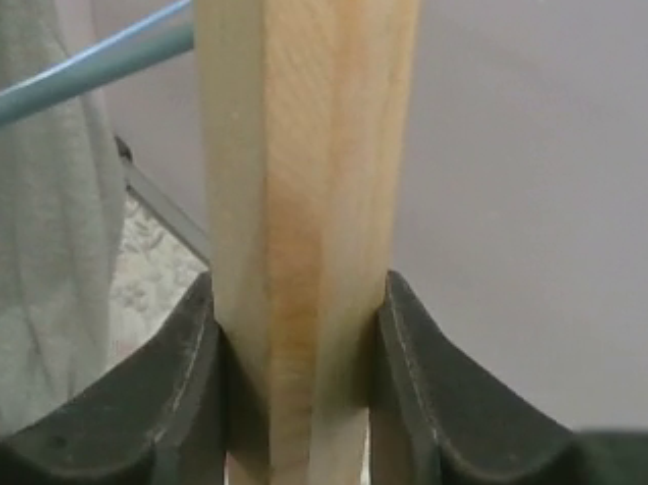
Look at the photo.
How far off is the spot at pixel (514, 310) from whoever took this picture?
About 19.5 inches
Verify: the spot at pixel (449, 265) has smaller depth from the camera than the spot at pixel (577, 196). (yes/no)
No
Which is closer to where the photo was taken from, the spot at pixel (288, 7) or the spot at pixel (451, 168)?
The spot at pixel (288, 7)
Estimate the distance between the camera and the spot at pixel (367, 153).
About 3.8 inches
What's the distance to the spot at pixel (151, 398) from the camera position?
About 3.4 inches
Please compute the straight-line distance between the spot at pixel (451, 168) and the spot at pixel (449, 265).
About 2.9 inches
